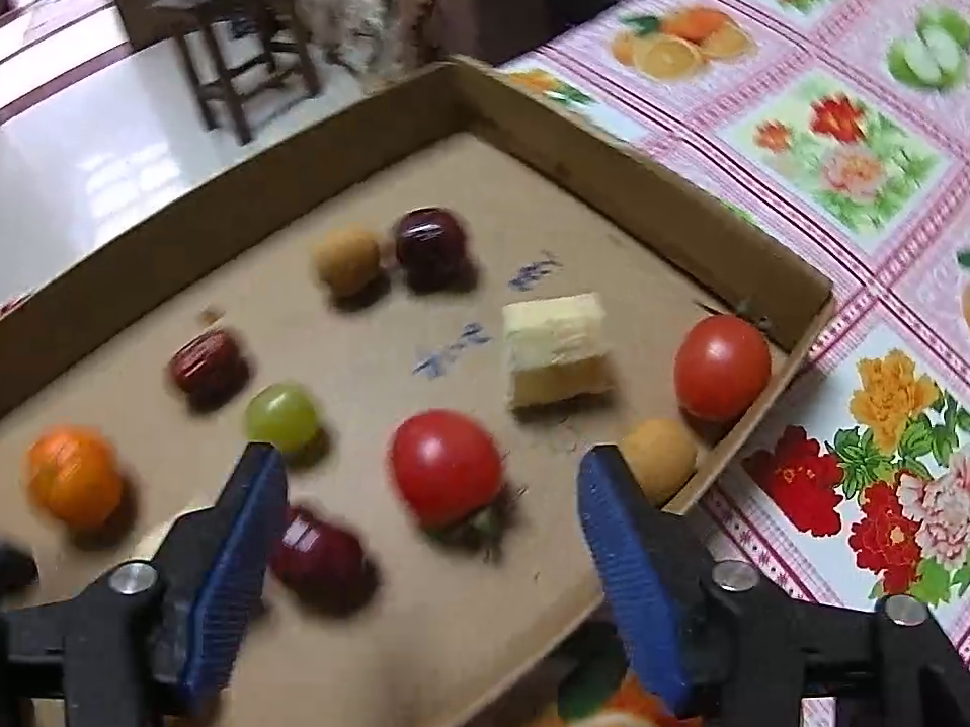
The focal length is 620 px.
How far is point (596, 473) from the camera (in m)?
0.108
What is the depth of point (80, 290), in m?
0.228
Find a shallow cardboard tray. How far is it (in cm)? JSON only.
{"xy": [616, 166], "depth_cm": 23.4}
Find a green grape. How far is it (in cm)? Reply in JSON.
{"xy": [281, 416], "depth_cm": 18.7}
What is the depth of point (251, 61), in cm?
196.1
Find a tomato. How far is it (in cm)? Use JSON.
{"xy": [446, 470], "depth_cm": 16.2}
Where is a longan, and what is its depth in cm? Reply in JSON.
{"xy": [658, 455], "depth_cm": 16.4}
